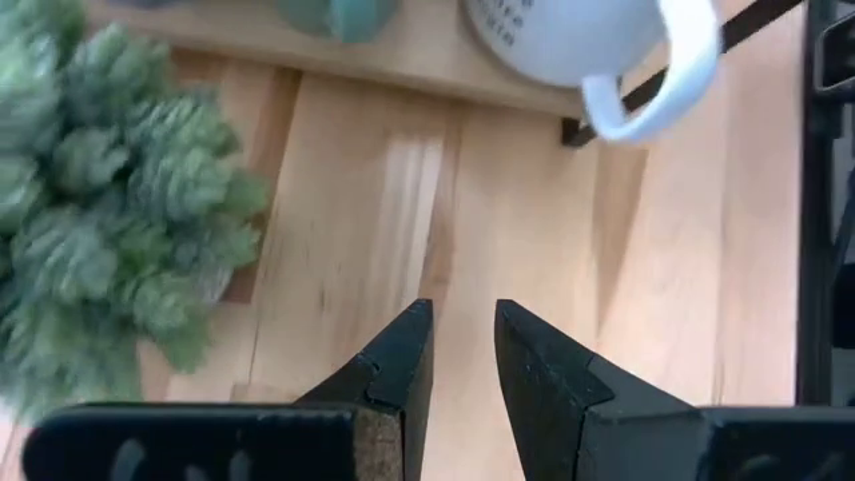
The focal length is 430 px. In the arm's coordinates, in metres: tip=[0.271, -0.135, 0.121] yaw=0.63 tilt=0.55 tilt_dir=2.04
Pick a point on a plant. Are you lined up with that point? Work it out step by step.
Plant: pixel (128, 201)
Where the gripper would land: (427, 325)
Gap right in the image: about -0.103 m
Gap up in the image: about 0.038 m
Image right, in the arm's axes = (cos(yaw), sin(yaw)) = (cos(0.63), sin(0.63)) = (0.808, 0.589)
Image up, in the arm's axes = (-sin(yaw), cos(yaw)) = (-0.589, 0.808)
Move = gap right * image right + gap up * image up = -0.103 * (0.808, 0.589) + 0.038 * (-0.589, 0.808) = (-0.106, -0.030) m
New position = tip + move = (0.271, -0.135) + (-0.106, -0.030) = (0.165, -0.165) m
Length of the move = sqrt((-0.106)^2 + (-0.030)^2) = 0.110 m
Lined up (within 0.02 m)? 0.110 >= 0.02, so no
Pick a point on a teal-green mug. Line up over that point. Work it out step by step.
Teal-green mug: pixel (349, 20)
Where the gripper would land: (427, 325)
Gap right in the image: about -0.035 m
Gap up in the image: about 0.098 m
Image right, in the arm's axes = (cos(yaw), sin(yaw)) = (cos(0.63), sin(0.63)) = (0.808, 0.589)
Image up, in the arm's axes = (-sin(yaw), cos(yaw)) = (-0.589, 0.808)
Move = gap right * image right + gap up * image up = -0.035 * (0.808, 0.589) + 0.098 * (-0.589, 0.808) = (-0.086, 0.059) m
New position = tip + move = (0.271, -0.135) + (-0.086, 0.059) = (0.185, -0.076) m
Length of the move = sqrt((-0.086)^2 + 0.059^2) = 0.104 m
Already lined up (within 0.02 m)? 0.104 >= 0.02, so no
